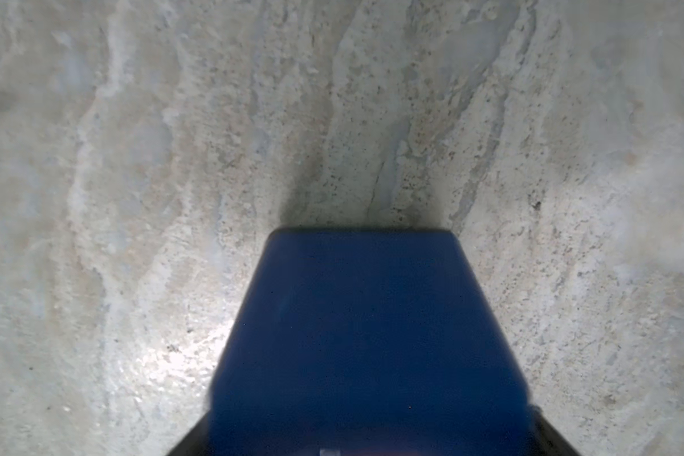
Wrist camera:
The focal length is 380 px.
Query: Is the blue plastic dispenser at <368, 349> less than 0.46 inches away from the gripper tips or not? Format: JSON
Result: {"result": false}
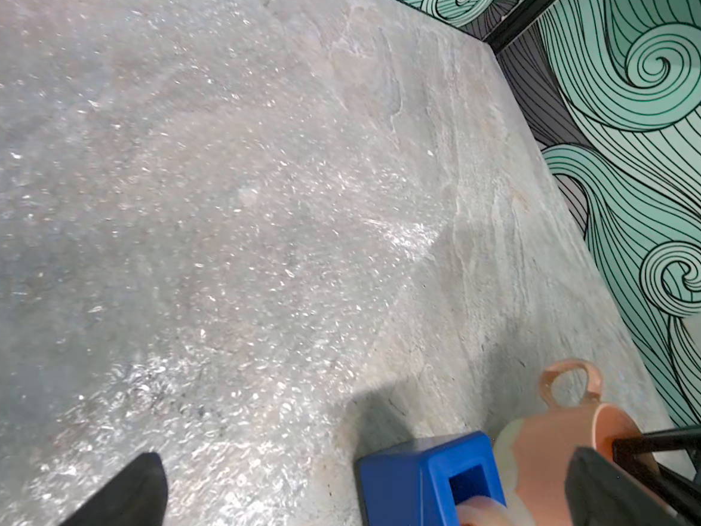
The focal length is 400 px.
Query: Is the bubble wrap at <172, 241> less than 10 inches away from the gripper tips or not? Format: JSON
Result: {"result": true}
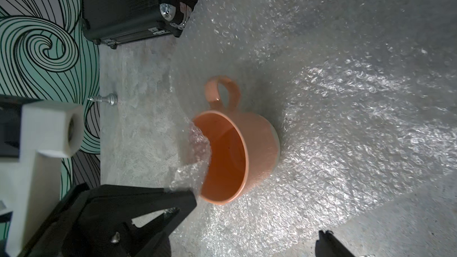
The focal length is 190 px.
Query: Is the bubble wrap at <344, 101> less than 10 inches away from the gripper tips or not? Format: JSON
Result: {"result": true}
